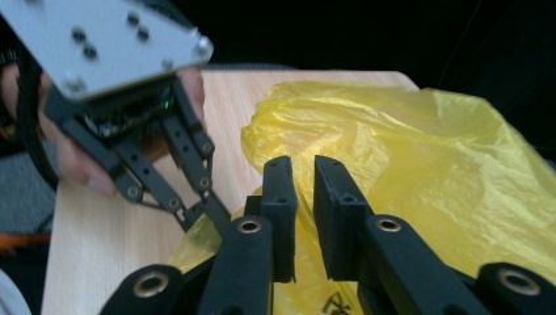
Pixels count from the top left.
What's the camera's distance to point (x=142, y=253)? 25.1 cm
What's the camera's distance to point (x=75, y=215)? 25.9 cm
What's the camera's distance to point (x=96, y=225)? 25.8 cm
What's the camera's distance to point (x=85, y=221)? 25.8 cm
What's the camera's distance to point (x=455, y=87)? 136.9 cm
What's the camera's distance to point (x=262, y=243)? 6.1 cm
